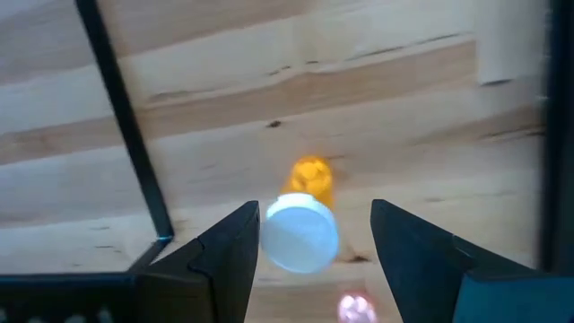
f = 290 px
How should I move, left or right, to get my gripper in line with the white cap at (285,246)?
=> Looks like left.
